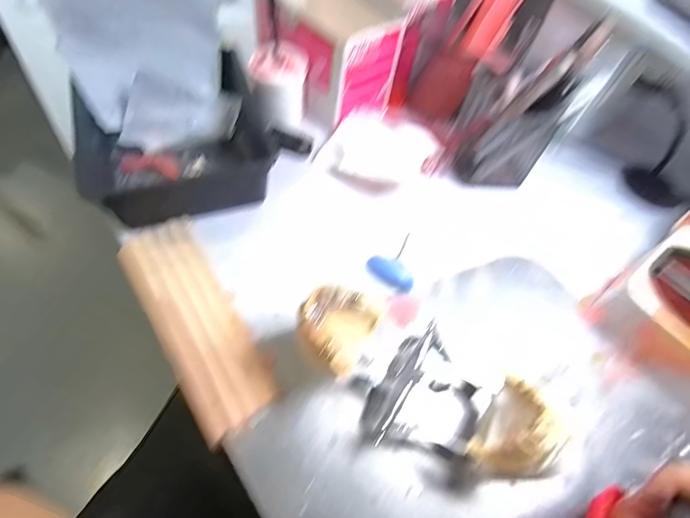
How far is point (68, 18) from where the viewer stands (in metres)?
0.369

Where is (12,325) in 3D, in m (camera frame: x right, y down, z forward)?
(-1.045, 0.210, 1.283)

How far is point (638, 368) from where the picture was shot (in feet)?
1.179

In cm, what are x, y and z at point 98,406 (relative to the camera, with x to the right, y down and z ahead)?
(-85.8, 51.5, 142.1)

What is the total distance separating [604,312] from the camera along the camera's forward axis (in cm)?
36.4

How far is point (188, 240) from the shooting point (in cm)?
37.4

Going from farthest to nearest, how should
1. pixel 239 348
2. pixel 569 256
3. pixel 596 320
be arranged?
1. pixel 569 256
2. pixel 596 320
3. pixel 239 348

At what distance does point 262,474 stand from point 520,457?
16.9 cm

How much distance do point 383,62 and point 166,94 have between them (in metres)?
0.223

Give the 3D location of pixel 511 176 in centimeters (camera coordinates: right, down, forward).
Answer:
(17.5, -8.7, 44.3)

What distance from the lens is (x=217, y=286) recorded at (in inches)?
13.81

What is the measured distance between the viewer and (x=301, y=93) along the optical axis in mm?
437

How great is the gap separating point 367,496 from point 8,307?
1.459 meters

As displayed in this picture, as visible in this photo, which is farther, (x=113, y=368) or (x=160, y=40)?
(x=113, y=368)

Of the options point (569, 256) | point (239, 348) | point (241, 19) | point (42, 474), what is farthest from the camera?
point (42, 474)

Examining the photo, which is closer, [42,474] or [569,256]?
[569,256]

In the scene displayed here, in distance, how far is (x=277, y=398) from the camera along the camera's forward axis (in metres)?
0.310

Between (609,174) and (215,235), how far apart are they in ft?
1.471

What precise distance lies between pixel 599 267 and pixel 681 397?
127 millimetres

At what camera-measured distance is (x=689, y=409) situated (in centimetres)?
34.8

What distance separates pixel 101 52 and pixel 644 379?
22.48 inches

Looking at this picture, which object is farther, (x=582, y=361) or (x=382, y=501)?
(x=582, y=361)

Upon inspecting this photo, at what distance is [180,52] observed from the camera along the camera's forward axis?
41.5 cm
